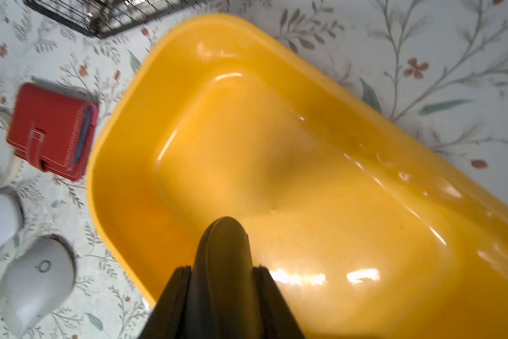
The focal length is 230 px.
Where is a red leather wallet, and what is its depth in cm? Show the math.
Location: (53, 124)
Opposite edges: (39, 169), (63, 95)
Span in the image = √((63 - 39)² + (169 - 95)²) = 78 px
Real span ≈ 7.9 cm
Distance = focal length · real span / span in the image = 230 · 7.9 / 78 = 23.3 cm
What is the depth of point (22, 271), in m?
0.239
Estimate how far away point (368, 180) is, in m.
0.168
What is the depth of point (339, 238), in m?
0.172
